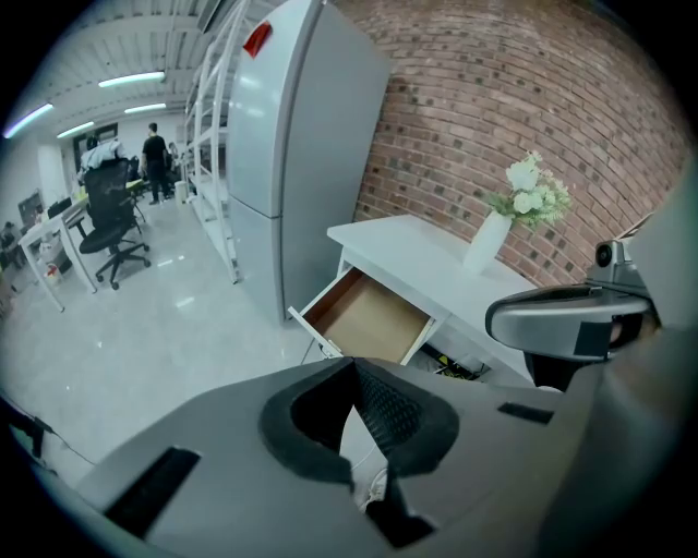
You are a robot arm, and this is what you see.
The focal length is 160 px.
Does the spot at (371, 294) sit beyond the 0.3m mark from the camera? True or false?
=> true
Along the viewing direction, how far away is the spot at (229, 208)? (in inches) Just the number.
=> 28.9
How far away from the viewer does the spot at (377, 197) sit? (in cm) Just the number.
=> 87.6
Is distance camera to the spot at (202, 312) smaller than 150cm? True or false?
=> true
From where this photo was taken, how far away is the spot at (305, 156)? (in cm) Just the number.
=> 49.6
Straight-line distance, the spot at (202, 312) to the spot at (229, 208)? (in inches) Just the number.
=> 27.2
